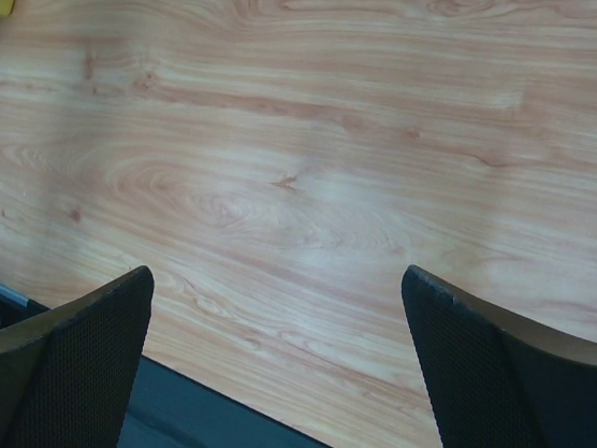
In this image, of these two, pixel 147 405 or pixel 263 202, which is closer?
pixel 263 202

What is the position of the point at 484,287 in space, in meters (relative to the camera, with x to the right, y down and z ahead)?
(0.132, 0.045, 0.300)

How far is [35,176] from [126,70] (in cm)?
17.9

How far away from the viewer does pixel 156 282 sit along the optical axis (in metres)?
0.412

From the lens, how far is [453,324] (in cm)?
11.0

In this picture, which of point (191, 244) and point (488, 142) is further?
point (191, 244)

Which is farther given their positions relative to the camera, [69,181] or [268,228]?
[69,181]

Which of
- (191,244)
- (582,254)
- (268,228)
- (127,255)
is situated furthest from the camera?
(127,255)

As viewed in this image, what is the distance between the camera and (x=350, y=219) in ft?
1.109

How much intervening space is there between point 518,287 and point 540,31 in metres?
0.177

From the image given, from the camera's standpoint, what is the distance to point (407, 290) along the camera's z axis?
151mm

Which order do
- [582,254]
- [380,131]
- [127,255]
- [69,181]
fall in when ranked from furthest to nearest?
[69,181], [127,255], [380,131], [582,254]

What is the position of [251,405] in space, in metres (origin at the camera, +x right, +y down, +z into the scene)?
(-0.042, 0.162, 0.369)

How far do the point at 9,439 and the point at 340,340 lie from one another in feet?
0.944

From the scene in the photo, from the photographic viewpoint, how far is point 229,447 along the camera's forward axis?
37.2 centimetres

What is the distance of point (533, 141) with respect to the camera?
29.0cm

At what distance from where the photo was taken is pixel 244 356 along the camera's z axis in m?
0.373

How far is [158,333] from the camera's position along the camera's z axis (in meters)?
0.410

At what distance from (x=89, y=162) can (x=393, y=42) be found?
1.111 feet

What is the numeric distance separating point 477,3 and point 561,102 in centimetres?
9.4

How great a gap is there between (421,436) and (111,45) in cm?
47.9

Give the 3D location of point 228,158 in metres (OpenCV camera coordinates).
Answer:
(-0.065, -0.061, 0.382)

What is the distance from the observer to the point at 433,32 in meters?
0.316
